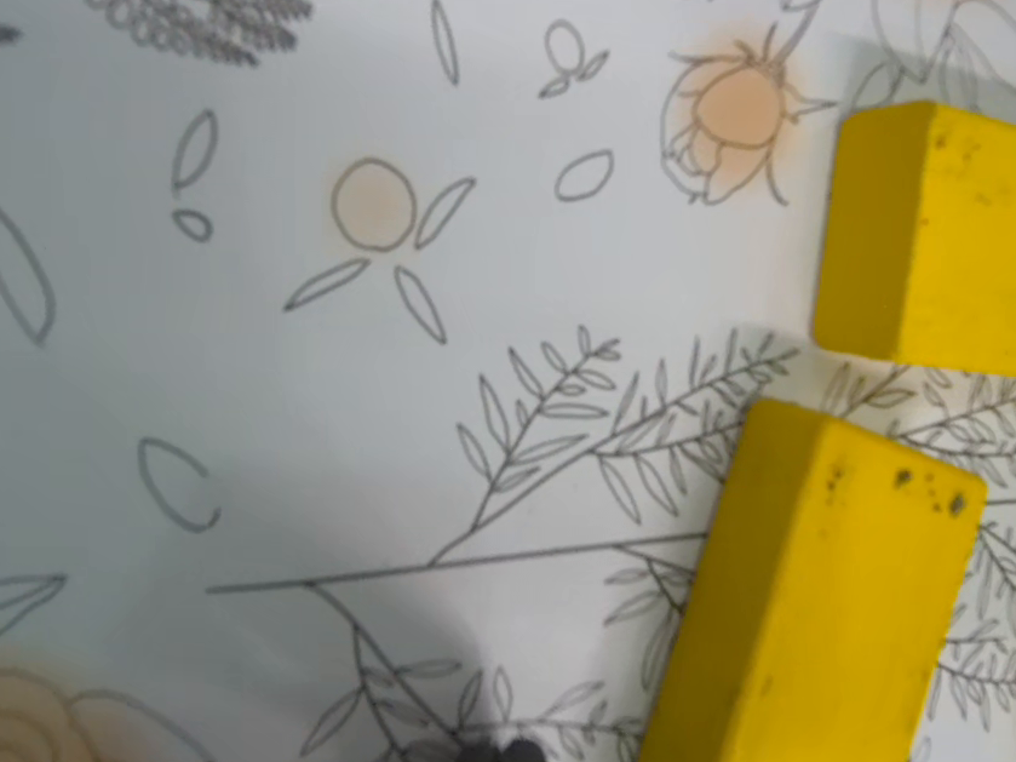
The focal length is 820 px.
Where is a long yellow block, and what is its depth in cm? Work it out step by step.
Location: (843, 532)
Opposite edges: (673, 648), (916, 725)
Apparent size = √((916 − 673)² + (725 − 648)²) = 255 px
Physical size ≈ 3.1 cm
Depth = focal length × physical size / apparent size = 820 × 3.1 / 255 = 10.0 cm
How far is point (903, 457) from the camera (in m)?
0.10
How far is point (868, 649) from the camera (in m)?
0.10
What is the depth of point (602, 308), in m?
0.10
